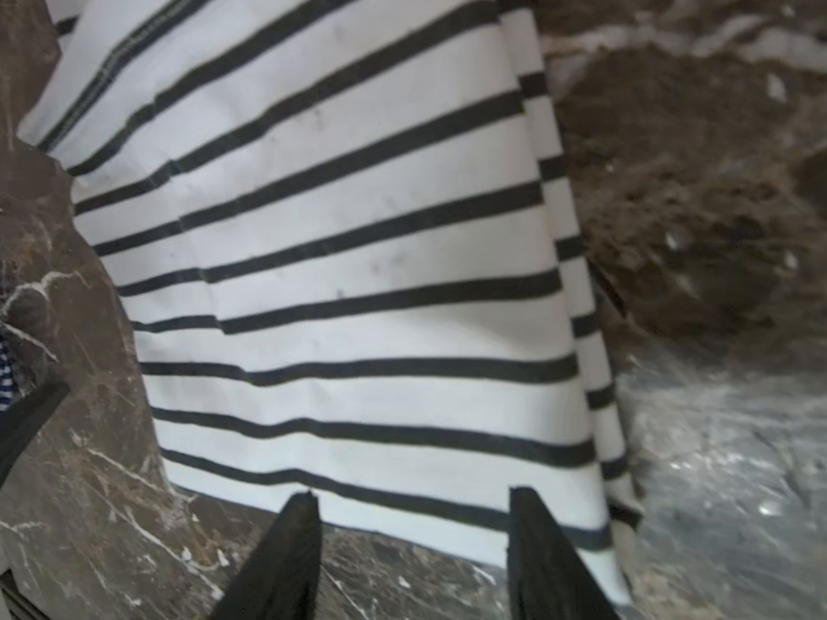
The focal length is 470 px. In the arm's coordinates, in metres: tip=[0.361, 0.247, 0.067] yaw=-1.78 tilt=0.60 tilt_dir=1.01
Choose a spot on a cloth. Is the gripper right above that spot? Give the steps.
Cloth: pixel (291, 115)
Where the gripper would land: (483, 427)
Gap right in the picture: about -0.056 m
Gap up in the picture: about 0.073 m
Picture right, in the arm's axes = (cos(yaw), sin(yaw)) = (cos(-1.78), sin(-1.78)) = (-0.208, -0.978)
Picture up, in the arm's axes = (-sin(yaw), cos(yaw)) = (0.978, -0.208)
Move = gap right * picture right + gap up * picture up = -0.056 * (-0.208, -0.978) + 0.073 * (0.978, -0.208) = (0.083, 0.040) m
Target = tip + move = (0.361, 0.247) + (0.083, 0.040) = (0.444, 0.287) m
Distance to move = sqrt(0.083^2 + 0.040^2) = 0.092 m
Lined up (within 0.02 m)? 0.092 >= 0.02, so no
